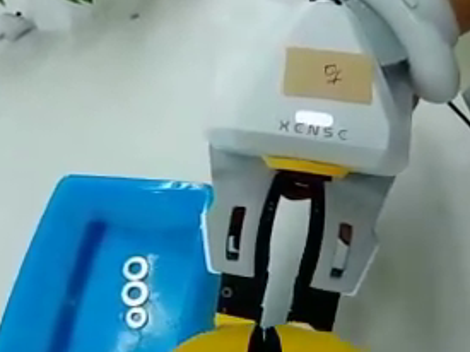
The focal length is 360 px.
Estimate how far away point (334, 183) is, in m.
0.16
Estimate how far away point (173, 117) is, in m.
0.37
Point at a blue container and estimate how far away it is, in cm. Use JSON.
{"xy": [115, 287], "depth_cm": 23.4}
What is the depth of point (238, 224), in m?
0.17
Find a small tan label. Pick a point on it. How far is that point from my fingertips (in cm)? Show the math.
Where the fingertips would meet: pixel (272, 330), depth ≈ 11.6 cm
Small tan label: pixel (317, 74), depth ≈ 9.9 cm
Ahead = object depth - fingertip depth = 9.9 - 11.6 = -1.7 cm
Right of the fingertips ≈ 1.2 cm
Down from the fingertips ≈ -8.3 cm
Total distance = √(ahead² + right² + down²) = √((-1.7)² + 1.2² + (-8.3)²) = 8.6 cm
